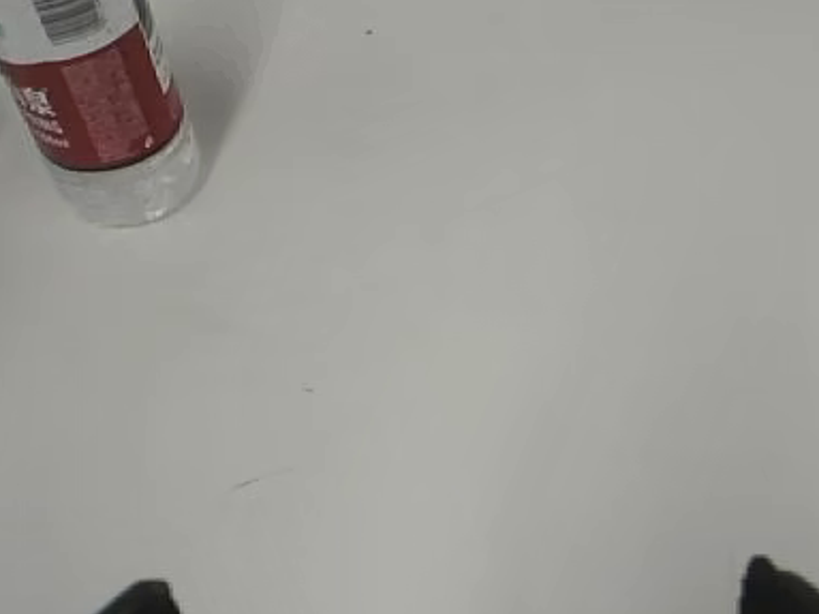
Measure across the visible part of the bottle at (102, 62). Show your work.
Physical span ~ 5.9 cm
Edge pixels: (15, 101), (158, 39)
Span in pixels = sqrt((158 - 15)**2 + (101 - 39)**2) = 156 px
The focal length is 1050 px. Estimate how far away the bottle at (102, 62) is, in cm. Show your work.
Depth = focal length * physical span / span in pixels = 1050 * 5.9 / 156 = 39.7 cm
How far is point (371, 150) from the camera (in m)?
0.48
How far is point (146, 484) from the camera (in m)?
0.39
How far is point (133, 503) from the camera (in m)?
0.38
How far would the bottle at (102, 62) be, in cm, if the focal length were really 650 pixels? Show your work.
Depth = focal length * physical span / span in pixels = 650 * 5.9 / 156 = 24.6 cm
